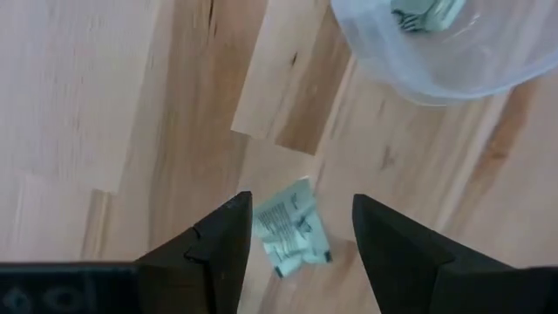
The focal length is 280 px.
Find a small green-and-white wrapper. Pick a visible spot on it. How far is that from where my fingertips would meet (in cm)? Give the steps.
Where the fingertips would meet: at (307, 208), depth ≈ 11.0 cm
Small green-and-white wrapper: at (288, 227), depth ≈ 15.7 cm
Ahead = object depth − fingertip depth = 15.7 − 11.0 = 4.7 cm
Right of the fingertips ≈ -0.6 cm
Down from the fingertips ≈ 1.9 cm
Total distance = √(ahead² + right² + down²) = √(4.7² + (-0.6)² + 1.9²) = 5.1 cm
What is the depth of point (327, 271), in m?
0.17
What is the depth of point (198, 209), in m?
0.15
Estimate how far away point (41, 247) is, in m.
0.15
